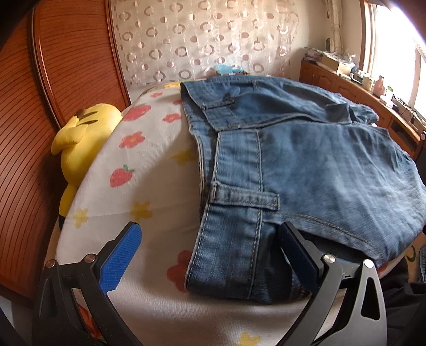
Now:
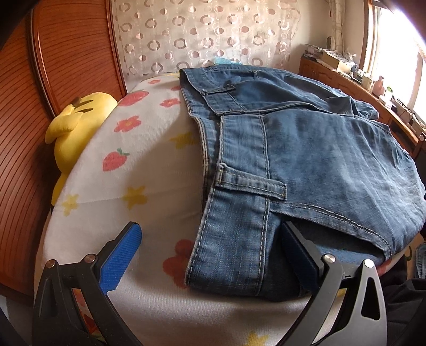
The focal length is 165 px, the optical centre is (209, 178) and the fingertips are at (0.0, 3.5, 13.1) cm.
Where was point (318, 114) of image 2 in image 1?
[314, 125]
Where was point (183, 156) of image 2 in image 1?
[184, 172]
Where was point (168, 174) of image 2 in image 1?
[171, 190]
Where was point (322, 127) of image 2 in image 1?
[317, 138]
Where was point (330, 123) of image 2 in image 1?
[326, 134]
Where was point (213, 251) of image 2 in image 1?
[209, 259]
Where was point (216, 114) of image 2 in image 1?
[215, 130]
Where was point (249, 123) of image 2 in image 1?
[244, 138]
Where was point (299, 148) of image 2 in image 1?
[293, 161]
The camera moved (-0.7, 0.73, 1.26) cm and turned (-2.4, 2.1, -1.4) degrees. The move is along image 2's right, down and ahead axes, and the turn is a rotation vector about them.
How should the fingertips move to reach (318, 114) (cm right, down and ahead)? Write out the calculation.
Same point in image 1: (314, 125)
Lens distortion: too large to triangulate
Depth: about 16.3 cm
Right of the camera: about 13.9 cm
Down from the camera: about -8.1 cm
From the fingertips = (right, down, depth) - fingertips = (13.9, -8.1, 16.3) - (0.0, 3.5, 13.1) = (13.9, -11.6, 3.2) cm
Between the fingers? no
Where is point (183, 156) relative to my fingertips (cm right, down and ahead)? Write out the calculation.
Same point in image 1: (184, 172)
Lens distortion: small
With the camera's turn undone = (184, 172) rotated by (2.4, -2.1, 1.4) degrees = (178, 164)
Shift in y = 164 - 156 = 8 px, too small to triangulate
Depth: about 16.3 cm
Right of the camera = (x - centre x) * depth / focal length = (183 - 209) * 16.3 / 165 = -2.6 cm
Down from the camera = (y - centre y) * depth / focal length = (156 - 178) * 16.3 / 165 = -2.2 cm
From the fingertips = (right, down, depth) - fingertips = (-2.6, -2.2, 16.3) - (0.0, 3.5, 13.1) = (-2.6, -5.7, 3.2) cm
Between the fingers? no
